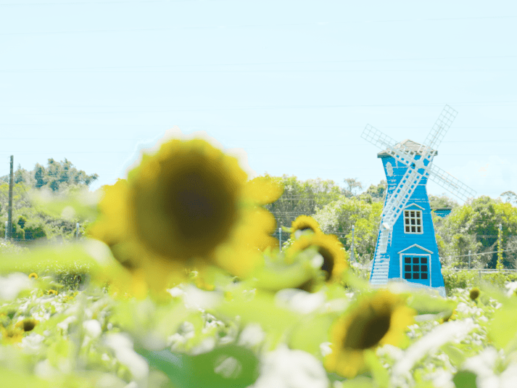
Measured point to point, the sunflower at pixel column 185, row 217 and the spot at pixel column 133, row 182 are 6.4 centimeters apart.
The range from the camera to the sunflower at pixel column 185, row 217 is 71.8 centimeters.
In camera coordinates, the sunflower brown center at pixel column 188, row 208 has a depth of 72.0 centimeters.
The vector from the spot at pixel column 111, row 226 to the sunflower brown center at pixel column 188, row 208 has a length of 8.2 centimeters.
The camera's distance to the spot at pixel column 143, row 300 comes out to 74.1 centimeters.
